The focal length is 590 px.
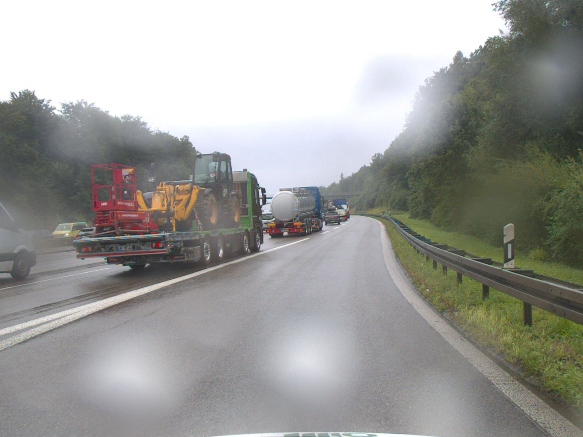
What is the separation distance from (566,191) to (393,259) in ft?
18.8

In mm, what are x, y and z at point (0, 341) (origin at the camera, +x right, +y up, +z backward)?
(-3488, -1407, -7104)

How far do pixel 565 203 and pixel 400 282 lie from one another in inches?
322

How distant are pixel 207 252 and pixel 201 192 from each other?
69.8 inches

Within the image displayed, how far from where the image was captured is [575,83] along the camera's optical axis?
27694 millimetres

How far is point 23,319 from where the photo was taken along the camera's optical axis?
865cm

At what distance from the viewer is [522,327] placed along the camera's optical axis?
7.02 meters

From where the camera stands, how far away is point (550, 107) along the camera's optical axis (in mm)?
31432

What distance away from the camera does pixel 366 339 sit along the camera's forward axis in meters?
7.14

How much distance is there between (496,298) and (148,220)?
1040 centimetres

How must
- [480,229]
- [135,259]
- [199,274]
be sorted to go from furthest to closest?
[480,229] → [135,259] → [199,274]

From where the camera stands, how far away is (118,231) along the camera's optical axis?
15.5 m

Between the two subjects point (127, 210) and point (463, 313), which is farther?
point (127, 210)

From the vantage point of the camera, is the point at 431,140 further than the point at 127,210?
Yes

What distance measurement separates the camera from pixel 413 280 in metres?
13.2

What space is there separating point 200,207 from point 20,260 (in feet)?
17.4

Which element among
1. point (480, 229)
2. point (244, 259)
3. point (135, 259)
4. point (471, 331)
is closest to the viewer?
point (471, 331)

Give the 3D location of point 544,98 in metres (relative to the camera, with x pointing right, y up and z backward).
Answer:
(12.08, 5.48, -27.93)

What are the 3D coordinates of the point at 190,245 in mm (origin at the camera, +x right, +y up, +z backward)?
(-2915, -746, -17086)

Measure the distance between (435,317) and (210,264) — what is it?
10.3 m

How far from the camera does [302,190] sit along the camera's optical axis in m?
40.9

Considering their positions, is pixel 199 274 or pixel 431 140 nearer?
pixel 199 274

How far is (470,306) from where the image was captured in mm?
8763
